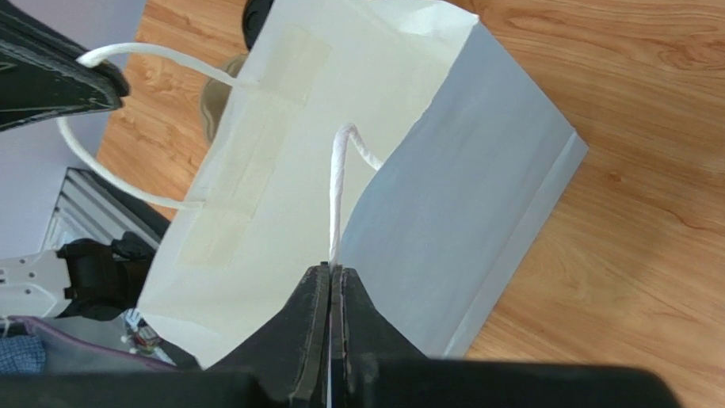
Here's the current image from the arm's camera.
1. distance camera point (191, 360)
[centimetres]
About 63.5 centimetres.
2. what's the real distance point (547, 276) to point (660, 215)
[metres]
That's roughly 0.094 metres.
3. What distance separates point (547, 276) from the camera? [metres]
Approximately 0.431 metres.
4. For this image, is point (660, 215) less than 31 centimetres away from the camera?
No.
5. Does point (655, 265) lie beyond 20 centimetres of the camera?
Yes.
